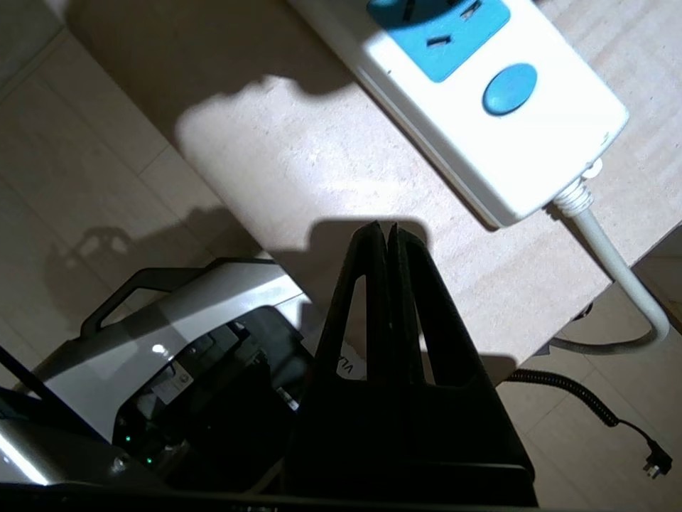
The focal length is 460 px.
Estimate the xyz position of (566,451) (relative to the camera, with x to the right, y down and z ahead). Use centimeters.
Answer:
(50.7, 44.1, 101.0)

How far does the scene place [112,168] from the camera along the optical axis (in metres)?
0.932

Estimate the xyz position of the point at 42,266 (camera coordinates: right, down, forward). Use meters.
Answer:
(-0.634, 0.022, 0.958)

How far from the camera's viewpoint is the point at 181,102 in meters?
0.191

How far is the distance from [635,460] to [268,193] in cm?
115.5

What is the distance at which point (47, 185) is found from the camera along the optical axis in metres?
0.946

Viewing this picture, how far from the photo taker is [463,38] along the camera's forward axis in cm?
15.4

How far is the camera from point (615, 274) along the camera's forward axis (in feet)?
0.579

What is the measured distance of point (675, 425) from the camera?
0.976 meters

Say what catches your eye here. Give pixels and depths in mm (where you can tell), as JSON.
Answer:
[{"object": "black coiled cord", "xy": [597, 406]}, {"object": "table", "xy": [349, 163], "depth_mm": 189}]

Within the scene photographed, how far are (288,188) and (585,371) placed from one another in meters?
1.018

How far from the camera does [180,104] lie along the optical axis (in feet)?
0.626

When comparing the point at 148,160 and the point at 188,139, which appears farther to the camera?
the point at 148,160

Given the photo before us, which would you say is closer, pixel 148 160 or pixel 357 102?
pixel 357 102

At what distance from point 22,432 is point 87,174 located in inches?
32.04

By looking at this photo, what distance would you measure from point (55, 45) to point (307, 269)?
1023 mm

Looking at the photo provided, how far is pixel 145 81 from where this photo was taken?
0.192 metres

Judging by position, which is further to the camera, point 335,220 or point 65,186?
point 65,186
